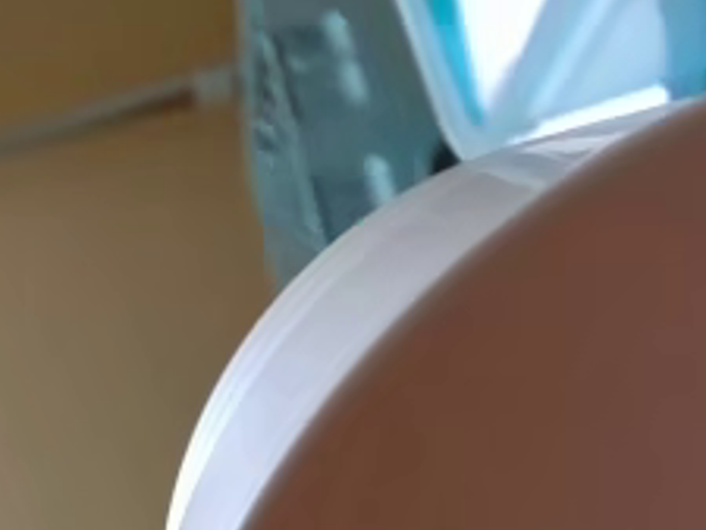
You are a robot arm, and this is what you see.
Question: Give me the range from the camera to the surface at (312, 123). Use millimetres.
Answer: 624 mm

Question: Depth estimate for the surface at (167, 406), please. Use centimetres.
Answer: 115.0 cm

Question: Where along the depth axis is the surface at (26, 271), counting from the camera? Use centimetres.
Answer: 114.8 cm

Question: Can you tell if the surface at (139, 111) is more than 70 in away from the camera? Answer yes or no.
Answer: No

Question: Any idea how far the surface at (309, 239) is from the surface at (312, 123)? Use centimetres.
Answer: 7.0 cm

